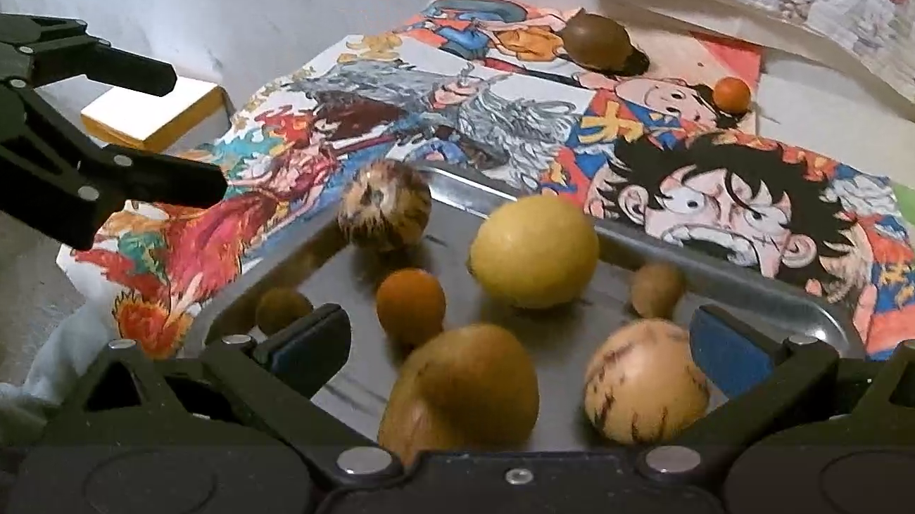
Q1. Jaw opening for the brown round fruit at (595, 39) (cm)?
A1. 6.8 centimetres

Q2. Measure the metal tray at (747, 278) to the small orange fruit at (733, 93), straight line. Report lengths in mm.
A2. 214 millimetres

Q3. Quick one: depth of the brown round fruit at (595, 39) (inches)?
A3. 18.3 inches

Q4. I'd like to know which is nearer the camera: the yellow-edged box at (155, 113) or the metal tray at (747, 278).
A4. the metal tray

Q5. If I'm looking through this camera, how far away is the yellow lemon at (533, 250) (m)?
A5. 0.240 metres

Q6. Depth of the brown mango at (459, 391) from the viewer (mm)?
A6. 166 millimetres

